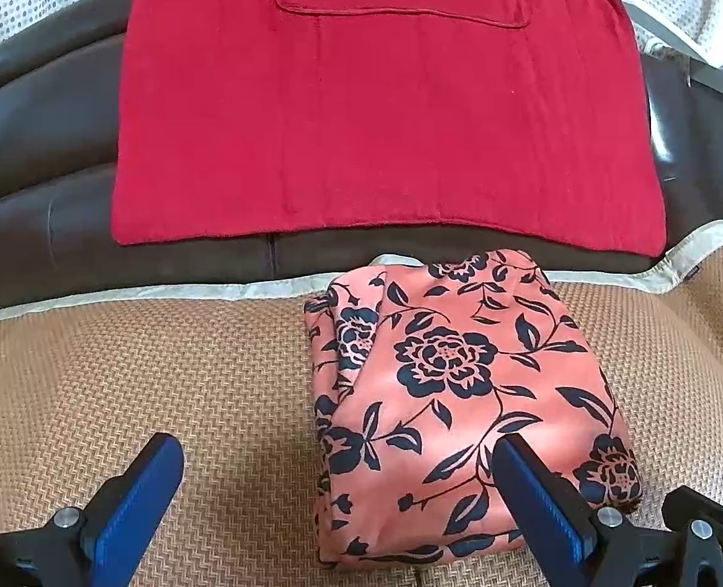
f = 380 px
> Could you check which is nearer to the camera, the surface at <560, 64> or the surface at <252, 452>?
The surface at <252, 452>.
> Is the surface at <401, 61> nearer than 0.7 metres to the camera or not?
Yep.
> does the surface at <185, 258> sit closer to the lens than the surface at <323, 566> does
Nope.
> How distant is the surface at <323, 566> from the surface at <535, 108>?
0.571 metres.
